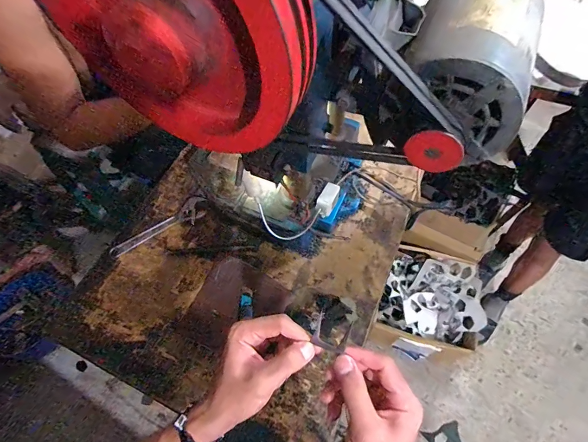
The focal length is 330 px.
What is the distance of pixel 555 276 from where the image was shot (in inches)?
58.32

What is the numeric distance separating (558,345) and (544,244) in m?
0.501

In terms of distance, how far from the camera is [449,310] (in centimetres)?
125.1

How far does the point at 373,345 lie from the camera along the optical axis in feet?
4.532

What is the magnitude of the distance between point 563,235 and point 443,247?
0.405 m

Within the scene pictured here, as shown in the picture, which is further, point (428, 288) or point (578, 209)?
point (428, 288)

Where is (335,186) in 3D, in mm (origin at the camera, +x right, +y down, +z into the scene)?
(84, -70, 676)

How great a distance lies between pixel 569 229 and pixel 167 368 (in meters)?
1.098

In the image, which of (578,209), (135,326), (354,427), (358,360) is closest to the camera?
(354,427)

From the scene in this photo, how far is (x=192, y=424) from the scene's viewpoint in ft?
1.002

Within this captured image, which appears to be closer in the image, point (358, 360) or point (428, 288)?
point (358, 360)

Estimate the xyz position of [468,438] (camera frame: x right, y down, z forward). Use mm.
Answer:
(631, 791, 1178)

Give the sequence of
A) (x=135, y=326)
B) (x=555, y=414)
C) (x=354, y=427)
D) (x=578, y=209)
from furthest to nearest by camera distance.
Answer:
(x=555, y=414), (x=578, y=209), (x=135, y=326), (x=354, y=427)

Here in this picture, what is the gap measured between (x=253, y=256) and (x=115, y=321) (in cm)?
30.5

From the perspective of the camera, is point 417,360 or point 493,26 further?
point 417,360

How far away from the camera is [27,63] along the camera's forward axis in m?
0.722

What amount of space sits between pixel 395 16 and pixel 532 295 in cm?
151.2

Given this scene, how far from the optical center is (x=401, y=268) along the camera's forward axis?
1.340m

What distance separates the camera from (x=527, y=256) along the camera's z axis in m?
1.198

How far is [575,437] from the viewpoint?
1.151 m

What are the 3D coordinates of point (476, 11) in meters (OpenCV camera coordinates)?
(0.179, -0.206, 0.328)

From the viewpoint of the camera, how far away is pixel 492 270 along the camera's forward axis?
1.420 metres

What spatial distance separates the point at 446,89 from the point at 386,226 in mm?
446
